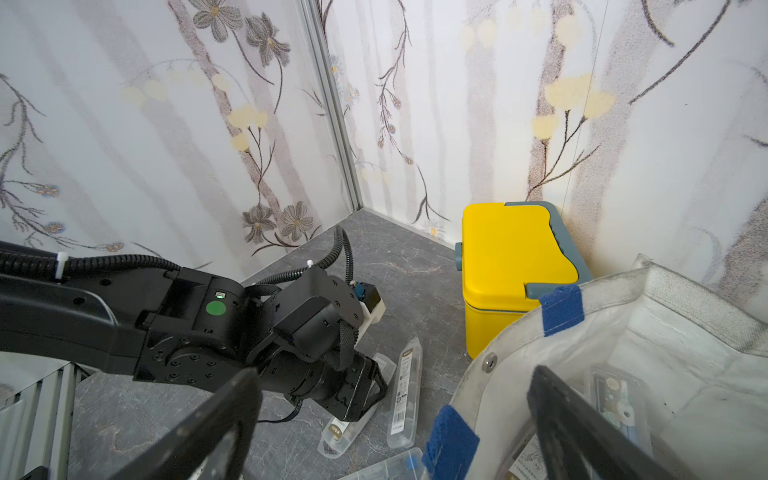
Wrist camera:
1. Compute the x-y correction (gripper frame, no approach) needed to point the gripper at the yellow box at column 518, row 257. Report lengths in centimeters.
Right by 18.4 centimetres, then down by 11.6 centimetres.
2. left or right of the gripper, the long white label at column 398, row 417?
Right.
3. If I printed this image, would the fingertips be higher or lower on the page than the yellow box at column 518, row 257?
Lower.
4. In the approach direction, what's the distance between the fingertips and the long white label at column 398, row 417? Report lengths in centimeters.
16.7 centimetres.
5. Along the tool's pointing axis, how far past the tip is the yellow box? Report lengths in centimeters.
27.4 centimetres.
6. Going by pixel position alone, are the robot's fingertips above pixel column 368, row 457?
Yes.
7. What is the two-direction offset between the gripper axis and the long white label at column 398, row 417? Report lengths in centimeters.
Right by 1.1 centimetres, then down by 29.4 centimetres.
